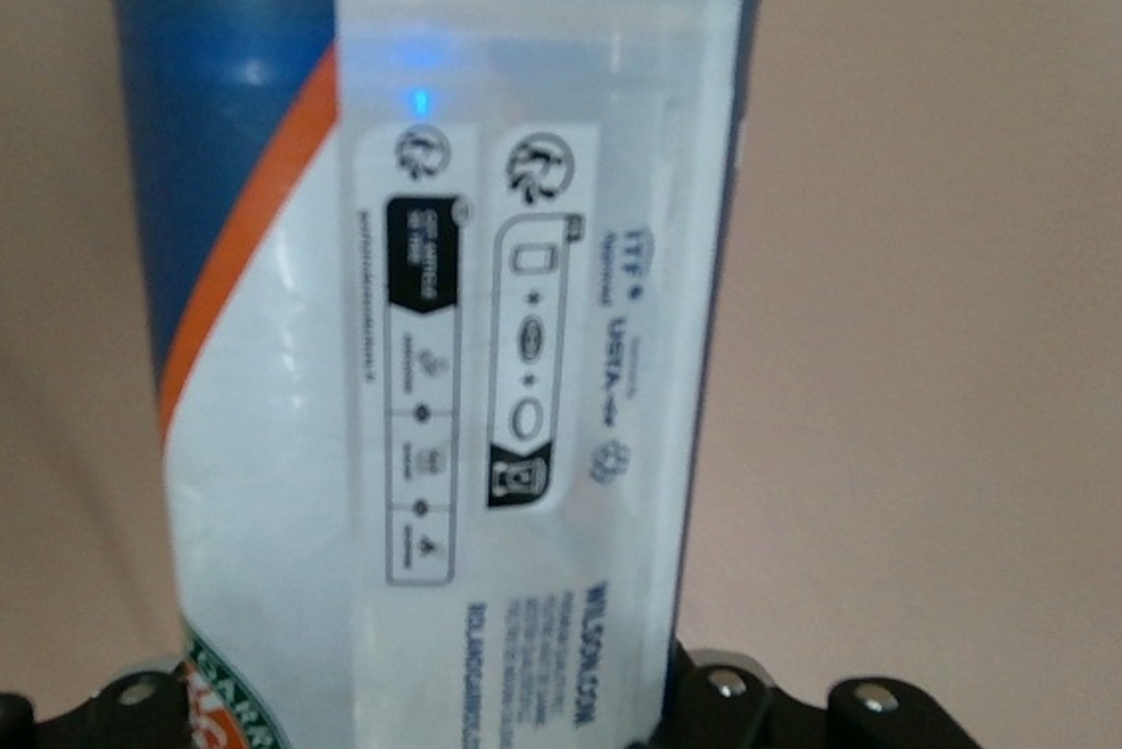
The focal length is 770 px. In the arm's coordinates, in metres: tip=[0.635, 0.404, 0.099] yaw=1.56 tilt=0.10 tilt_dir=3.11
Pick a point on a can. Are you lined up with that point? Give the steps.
Can: pixel (431, 297)
Spot straight below the gripper: (462, 486)
Error right in the picture ≈ 0.004 m
Error up in the picture ≈ 0.063 m
Picture right, in the arm's axes = (cos(yaw), sin(yaw)) = (cos(1.56), sin(1.56)) = (0.011, 1.000)
Picture up, in the arm's axes = (-sin(yaw), cos(yaw)) = (-1.000, 0.011)
Move = error right × picture right + error up × picture up = 0.004 × (0.011, 1.000) + 0.063 × (-1.000, 0.011) = (-0.063, 0.005) m
Target = tip + move = (0.635, 0.404) + (-0.063, 0.005) = (0.572, 0.409) m
Length of the move = √((-0.063)² + 0.005²) = 0.063 m
Lined up (within 0.02 m)? 0.063 ≥ 0.02, so no
